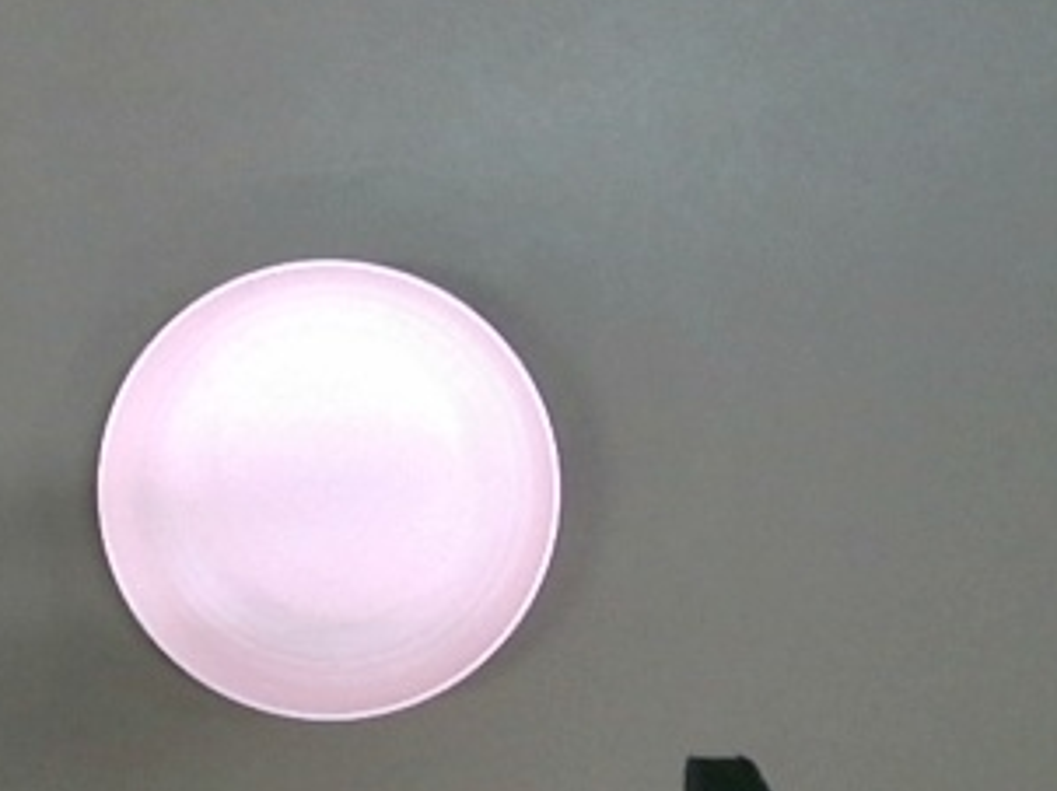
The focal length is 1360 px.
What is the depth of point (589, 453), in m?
0.598
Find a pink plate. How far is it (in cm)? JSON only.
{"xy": [334, 477], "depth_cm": 59.6}
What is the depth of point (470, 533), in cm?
59.0
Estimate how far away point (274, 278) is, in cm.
58.0
